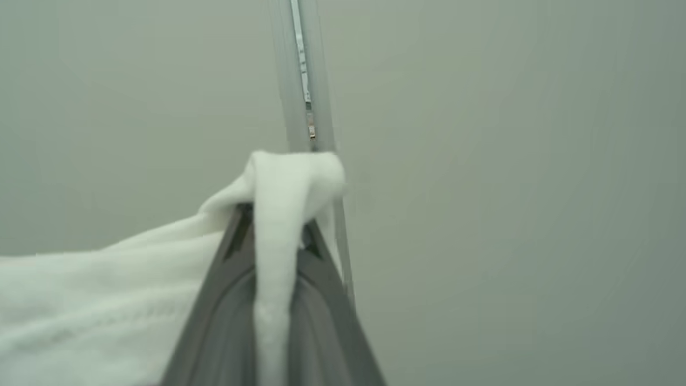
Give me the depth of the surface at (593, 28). 62.8 cm
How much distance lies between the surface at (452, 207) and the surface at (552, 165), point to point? 14.6 cm
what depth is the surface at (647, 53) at 62.7 cm
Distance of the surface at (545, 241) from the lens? 68.0 cm
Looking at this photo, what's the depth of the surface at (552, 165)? 66.3 cm
